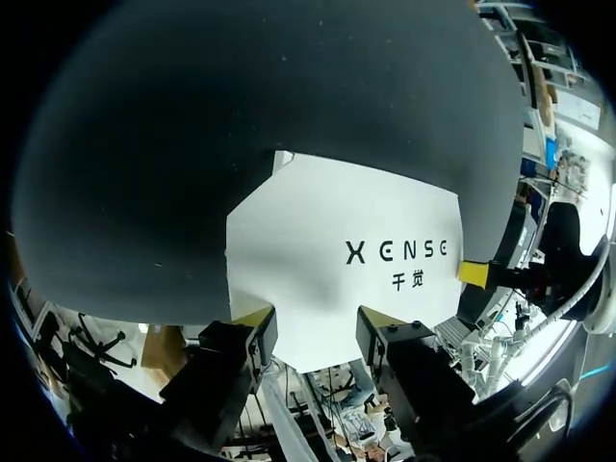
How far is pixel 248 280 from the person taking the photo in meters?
0.110

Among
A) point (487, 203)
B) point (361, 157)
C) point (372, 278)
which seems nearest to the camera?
point (372, 278)

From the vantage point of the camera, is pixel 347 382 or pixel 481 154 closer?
pixel 481 154

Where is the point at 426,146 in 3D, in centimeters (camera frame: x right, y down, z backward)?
(13.0, -10.8, -19.8)

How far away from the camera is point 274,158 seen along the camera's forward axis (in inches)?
5.75

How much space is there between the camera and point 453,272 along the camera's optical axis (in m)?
0.193

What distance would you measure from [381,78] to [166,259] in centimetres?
26.6

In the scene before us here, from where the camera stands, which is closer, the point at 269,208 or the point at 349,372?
the point at 269,208

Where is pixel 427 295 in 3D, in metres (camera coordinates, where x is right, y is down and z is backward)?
(0.111, 0.058, -0.175)

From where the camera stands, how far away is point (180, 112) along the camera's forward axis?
0.342ft

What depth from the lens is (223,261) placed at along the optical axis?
168mm

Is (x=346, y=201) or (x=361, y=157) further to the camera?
(x=361, y=157)

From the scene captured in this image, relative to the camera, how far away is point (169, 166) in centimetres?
11.8

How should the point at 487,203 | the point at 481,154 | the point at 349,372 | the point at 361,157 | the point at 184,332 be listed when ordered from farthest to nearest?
the point at 349,372 → the point at 184,332 → the point at 487,203 → the point at 481,154 → the point at 361,157

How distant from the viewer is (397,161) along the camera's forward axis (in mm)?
192

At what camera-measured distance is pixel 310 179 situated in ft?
0.415

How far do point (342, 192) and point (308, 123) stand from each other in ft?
0.223

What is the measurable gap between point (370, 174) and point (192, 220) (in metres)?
0.145

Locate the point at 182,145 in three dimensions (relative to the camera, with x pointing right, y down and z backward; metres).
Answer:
(-0.101, -0.069, -0.117)

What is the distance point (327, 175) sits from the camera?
0.429ft

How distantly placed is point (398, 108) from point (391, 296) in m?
0.184

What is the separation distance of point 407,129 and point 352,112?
0.070 metres

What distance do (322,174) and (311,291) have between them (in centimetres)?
7.6
